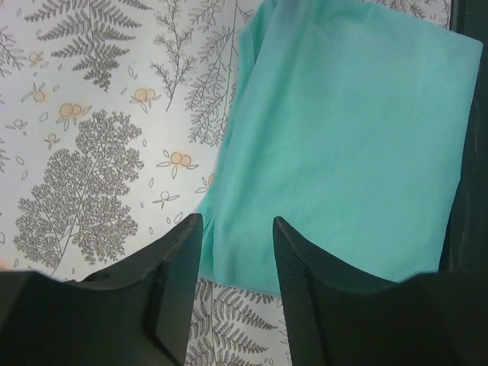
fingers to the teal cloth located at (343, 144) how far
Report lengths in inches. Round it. 5 inches
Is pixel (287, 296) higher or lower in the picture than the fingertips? lower
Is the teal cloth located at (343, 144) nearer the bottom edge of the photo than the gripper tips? no
